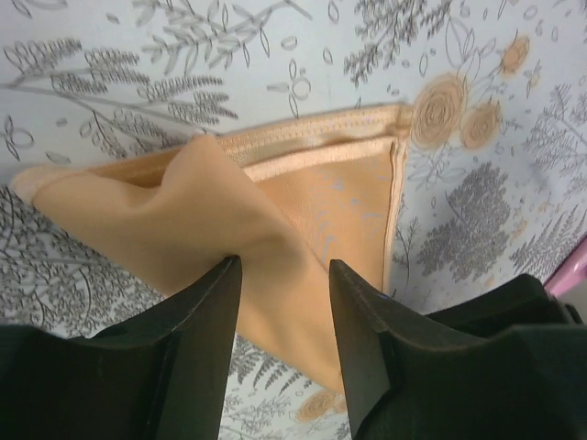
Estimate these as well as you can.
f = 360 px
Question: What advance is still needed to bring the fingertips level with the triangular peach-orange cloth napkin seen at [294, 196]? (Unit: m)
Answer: 0.033

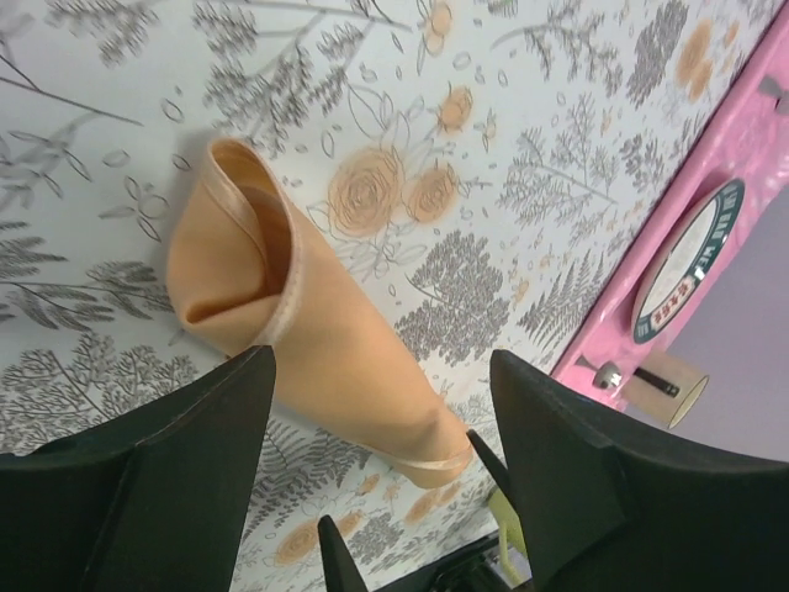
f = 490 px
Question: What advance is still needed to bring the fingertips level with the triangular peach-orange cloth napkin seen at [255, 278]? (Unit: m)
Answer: 0.025

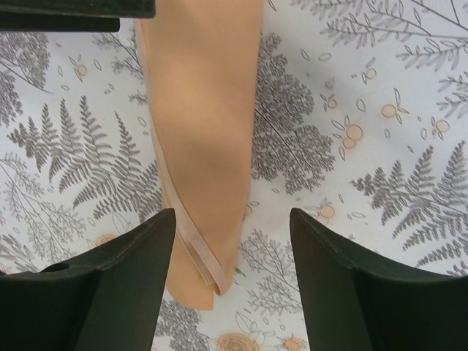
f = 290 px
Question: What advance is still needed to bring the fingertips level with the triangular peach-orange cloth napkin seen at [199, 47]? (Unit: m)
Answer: 0.080

